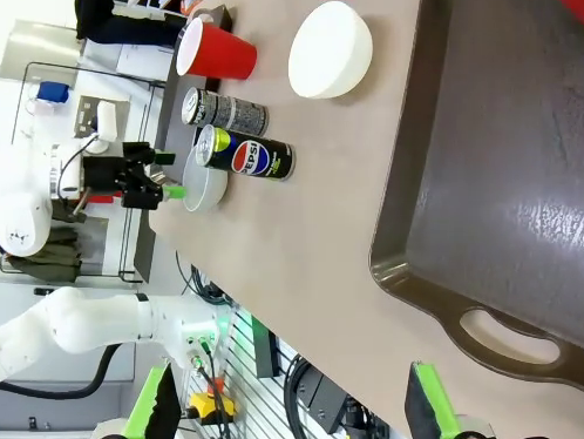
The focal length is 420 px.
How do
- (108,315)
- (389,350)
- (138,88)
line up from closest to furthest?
1. (389,350)
2. (108,315)
3. (138,88)

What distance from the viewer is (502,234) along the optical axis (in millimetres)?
292

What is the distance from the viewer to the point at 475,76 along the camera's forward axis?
32.1 cm

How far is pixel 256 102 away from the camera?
642 mm

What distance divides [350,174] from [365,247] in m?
0.082

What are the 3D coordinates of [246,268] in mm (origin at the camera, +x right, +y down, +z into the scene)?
(-65, 70, 612)

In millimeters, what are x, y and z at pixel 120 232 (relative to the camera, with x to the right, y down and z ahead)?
(-1879, 129, 4400)

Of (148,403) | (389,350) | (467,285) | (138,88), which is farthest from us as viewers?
(138,88)

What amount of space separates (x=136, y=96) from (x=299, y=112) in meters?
4.160

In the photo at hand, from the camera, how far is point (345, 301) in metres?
0.434

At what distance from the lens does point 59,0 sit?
3.482m

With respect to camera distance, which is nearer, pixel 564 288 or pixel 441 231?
pixel 564 288

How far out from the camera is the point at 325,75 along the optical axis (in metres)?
0.420

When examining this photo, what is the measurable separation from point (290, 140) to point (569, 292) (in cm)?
39.2

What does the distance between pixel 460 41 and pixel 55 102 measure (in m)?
4.360

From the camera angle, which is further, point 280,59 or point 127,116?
point 127,116

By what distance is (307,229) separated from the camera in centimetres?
50.1

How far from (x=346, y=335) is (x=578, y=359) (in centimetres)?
24.4

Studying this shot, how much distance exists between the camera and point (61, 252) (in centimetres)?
401.0

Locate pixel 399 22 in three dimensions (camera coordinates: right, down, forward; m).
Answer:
(0.113, -0.208, 0.407)

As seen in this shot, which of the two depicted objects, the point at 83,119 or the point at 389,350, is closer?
the point at 389,350

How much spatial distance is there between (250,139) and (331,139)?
0.317 feet

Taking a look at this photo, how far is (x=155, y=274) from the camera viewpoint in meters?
4.061
